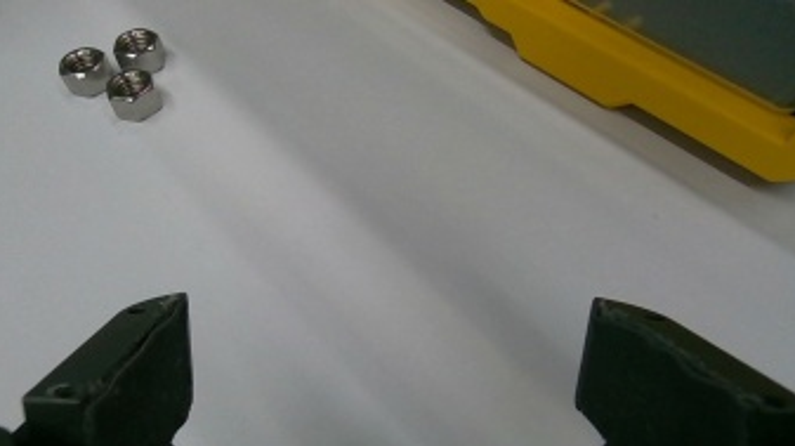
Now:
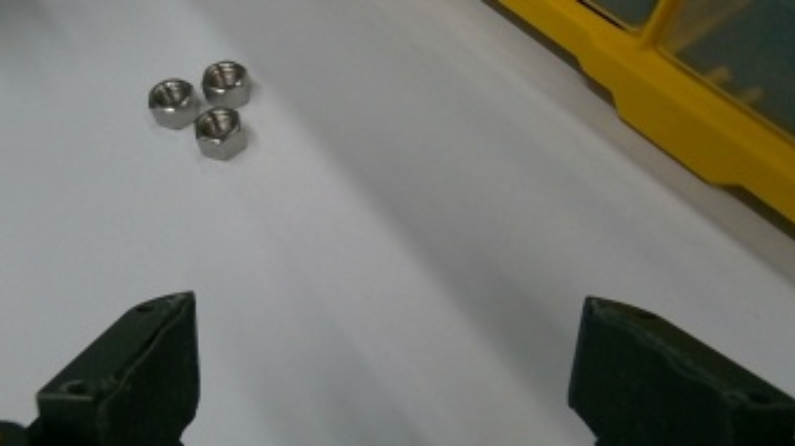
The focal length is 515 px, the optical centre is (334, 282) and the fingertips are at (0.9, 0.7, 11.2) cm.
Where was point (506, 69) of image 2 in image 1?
[411, 23]
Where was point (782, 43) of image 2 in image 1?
out of view
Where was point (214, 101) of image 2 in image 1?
[126, 65]
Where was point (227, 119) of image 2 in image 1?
[140, 80]
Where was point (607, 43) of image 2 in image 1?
out of view
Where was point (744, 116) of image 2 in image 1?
[633, 42]
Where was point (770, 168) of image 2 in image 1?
[657, 84]
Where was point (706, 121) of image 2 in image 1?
[598, 48]
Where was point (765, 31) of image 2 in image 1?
out of view
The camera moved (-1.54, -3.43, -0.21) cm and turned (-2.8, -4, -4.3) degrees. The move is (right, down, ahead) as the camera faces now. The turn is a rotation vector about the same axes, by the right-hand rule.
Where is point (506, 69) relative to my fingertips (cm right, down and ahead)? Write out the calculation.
Match in image 1: (411, 23)
Lens distortion: small
Corrected for the turn = (411, 23) rotated by (2.8, 4, 4.3) degrees = (472, -5)
Disparity in y = -5 - 69 = -74 px
Pixels from centre = -5 - 282 = -287 px
Depth = (focal length * move down - pixels from centre * move ahead) / disparity = (515 * (-3.43) - (-287) * (-0.21)) / (-74) = (-1766.45 - 60.27) / (-74) = -1826.72 / (-74) = 24.7 cm
Right of the camera = (x - centre x) * depth / focal length = (506 - 334) * 24.7 / 515 = 8.2 cm
Down from the camera = (y - centre y) * depth / focal length = (69 - 282) * 24.7 / 515 = -10.2 cm
From the fingertips = (right, down, depth) - fingertips = (8.2, -10.2, 24.7) - (0.9, 0.7, 11.2) = (7.3, -10.9, 13.5) cm
Between the fingers? no
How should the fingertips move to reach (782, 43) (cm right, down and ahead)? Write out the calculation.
Match in image 1: out of view, so can't triangulate
Estimated depth ~ 17.6 cm
Right of the camera ~ 15.4 cm
Down from the camera ~ -8.3 cm
From the fingertips = (right, down, depth) - fingertips = (15.4, -8.3, 17.6) - (0.9, 0.7, 11.2) = (14.5, -9.0, 6.4) cm
Between the fingers? no
